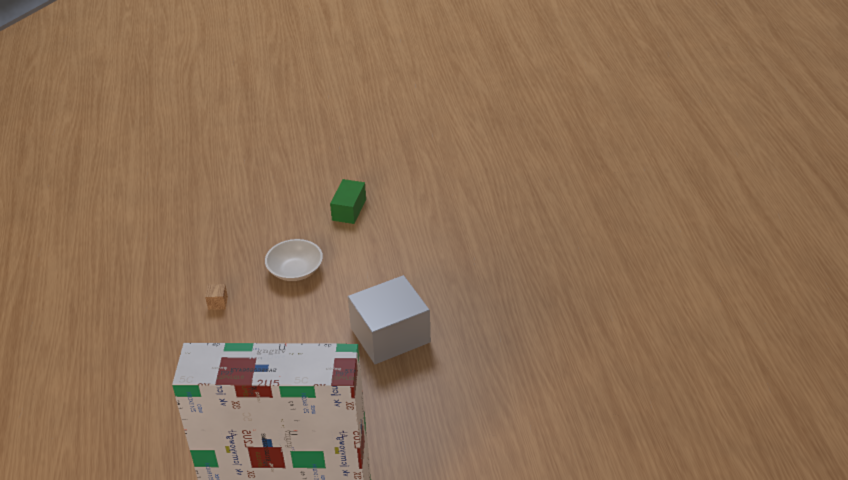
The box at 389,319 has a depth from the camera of 4.8ft.
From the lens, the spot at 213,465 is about 3.7ft away.
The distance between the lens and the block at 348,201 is 5.5ft.
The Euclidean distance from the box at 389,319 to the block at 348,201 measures 1.0ft.
